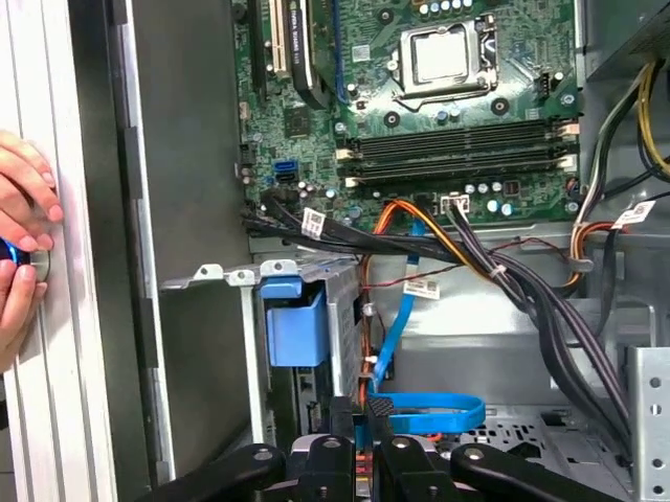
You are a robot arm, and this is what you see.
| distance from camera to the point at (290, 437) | 194 mm |
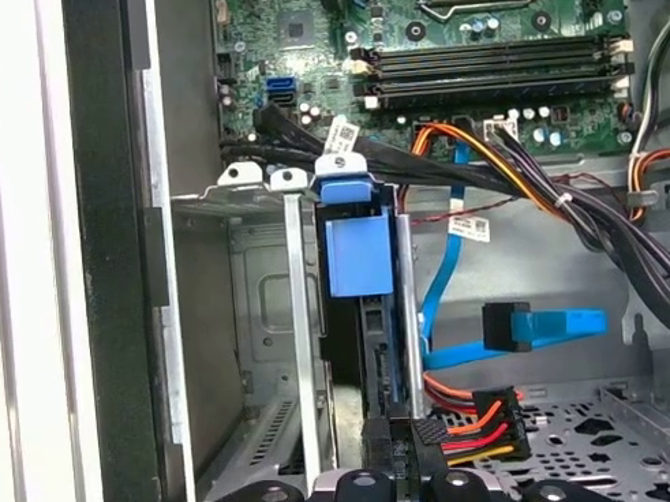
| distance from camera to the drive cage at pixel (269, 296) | 341 mm |
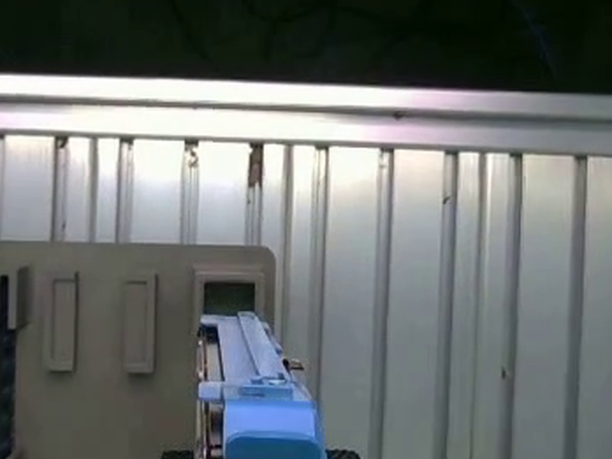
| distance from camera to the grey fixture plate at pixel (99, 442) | 407 mm |
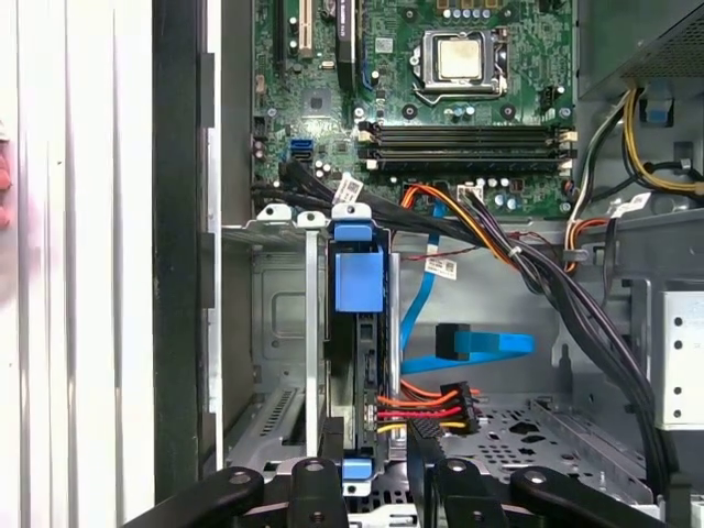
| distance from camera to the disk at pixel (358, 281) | 195 mm |
